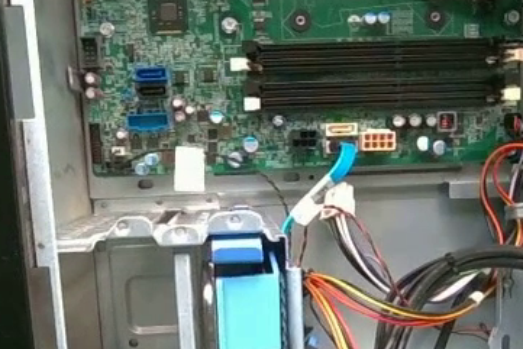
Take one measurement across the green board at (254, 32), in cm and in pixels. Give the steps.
True size ≈ 24.2 cm
Endpoints: (81, 37), (517, 26)
Apparent size = √((517 - 81)² + (37 - 26)²) = 436 px
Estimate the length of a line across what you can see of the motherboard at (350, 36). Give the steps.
True size ≈ 24.4 cm
Endpoints: (80, 36), (520, 36)
Apparent size = 520 - 80 = 440 px
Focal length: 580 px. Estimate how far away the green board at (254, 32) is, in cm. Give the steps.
Distance = focal length × true size / apparent size = 580 × 24.2 / 436 = 32.2 cm
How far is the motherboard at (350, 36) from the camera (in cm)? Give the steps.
Distance = focal length × true size / apparent size = 580 × 24.4 / 440 = 32.2 cm
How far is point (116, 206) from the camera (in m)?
0.338
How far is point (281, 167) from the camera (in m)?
0.326
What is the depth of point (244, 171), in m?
0.326
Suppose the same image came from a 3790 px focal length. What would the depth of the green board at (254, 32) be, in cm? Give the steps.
Distance = focal length × true size / apparent size = 3790 × 24.2 / 436 = 210.4 cm
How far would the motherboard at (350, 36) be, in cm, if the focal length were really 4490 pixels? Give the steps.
Distance = focal length × true size / apparent size = 4490 × 24.4 / 440 = 249.0 cm
